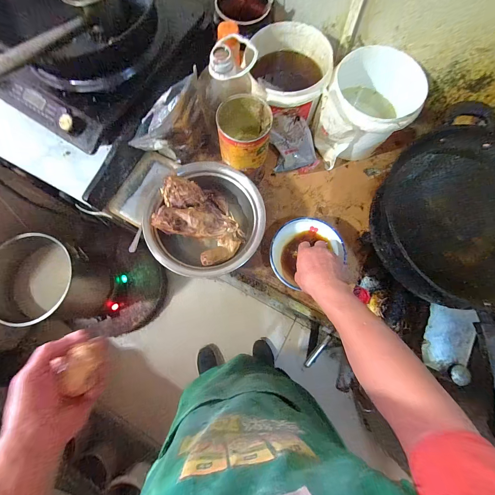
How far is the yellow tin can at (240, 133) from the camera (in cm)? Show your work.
Endpoints: (244, 93), (244, 173)
Actual span ≈ 15.8 cm
Span in pixels = 173 - 93 = 80 px
Focal length ≈ 260 px
Distance = focal length * actual span / span in pixels = 260 * 15.8 / 80 = 51.4 cm
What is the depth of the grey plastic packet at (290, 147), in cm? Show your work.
Endpoints: (288, 114), (288, 171)
Actual span ≈ 13.4 cm
Span in pixels = 171 - 114 = 57 px
Distance = focal length * actual span / span in pixels = 260 * 13.4 / 57 = 61.1 cm
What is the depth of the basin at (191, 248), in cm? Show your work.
Endpoints: (142, 219), (266, 219)
Actual span ≈ 26.5 cm
Span in pixels = 266 - 142 = 124 px
Distance = focal length * actual span / span in pixels = 260 * 26.5 / 124 = 55.6 cm
